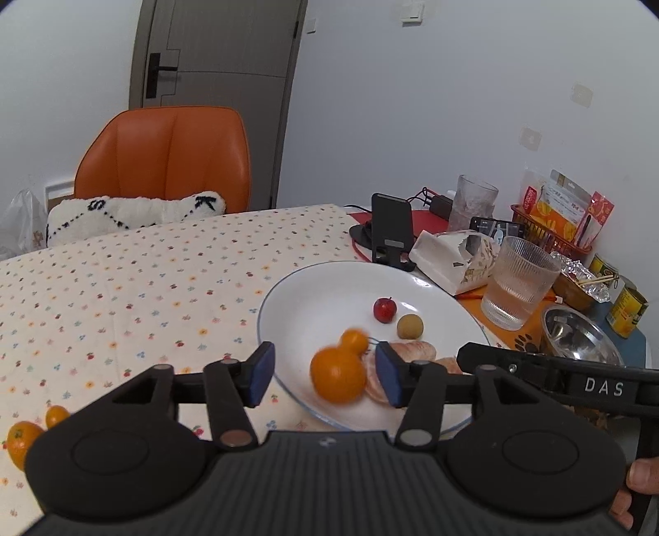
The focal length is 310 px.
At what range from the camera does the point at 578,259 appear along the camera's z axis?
487mm

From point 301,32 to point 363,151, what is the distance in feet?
2.97

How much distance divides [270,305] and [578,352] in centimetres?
38.5

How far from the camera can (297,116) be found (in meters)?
1.49

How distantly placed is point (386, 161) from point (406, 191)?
15.0 centimetres

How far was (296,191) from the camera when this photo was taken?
5.371ft

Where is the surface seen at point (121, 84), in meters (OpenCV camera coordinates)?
(-0.978, -0.909, 0.996)

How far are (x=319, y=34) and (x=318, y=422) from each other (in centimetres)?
164.8

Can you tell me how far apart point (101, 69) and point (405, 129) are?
1.41m

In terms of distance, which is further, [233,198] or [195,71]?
[195,71]

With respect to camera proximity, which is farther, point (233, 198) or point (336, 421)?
point (233, 198)

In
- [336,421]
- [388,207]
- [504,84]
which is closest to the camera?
[336,421]

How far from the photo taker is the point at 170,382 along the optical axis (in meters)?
0.08

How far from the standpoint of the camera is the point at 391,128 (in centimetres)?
100.5

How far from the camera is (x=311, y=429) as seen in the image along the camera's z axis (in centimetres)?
19.9

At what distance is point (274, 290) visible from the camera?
0.865ft

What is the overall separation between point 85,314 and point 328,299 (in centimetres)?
25.3

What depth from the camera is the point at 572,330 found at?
303mm

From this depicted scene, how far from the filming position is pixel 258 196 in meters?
1.79

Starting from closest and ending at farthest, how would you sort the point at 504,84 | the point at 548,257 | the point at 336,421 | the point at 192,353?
the point at 336,421 < the point at 192,353 < the point at 548,257 < the point at 504,84

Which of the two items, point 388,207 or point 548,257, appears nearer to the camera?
point 548,257

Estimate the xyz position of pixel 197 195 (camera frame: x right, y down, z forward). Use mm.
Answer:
(-283, -174, 611)

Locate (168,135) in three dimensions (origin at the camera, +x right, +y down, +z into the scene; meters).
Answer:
(-0.389, -0.345, 0.626)
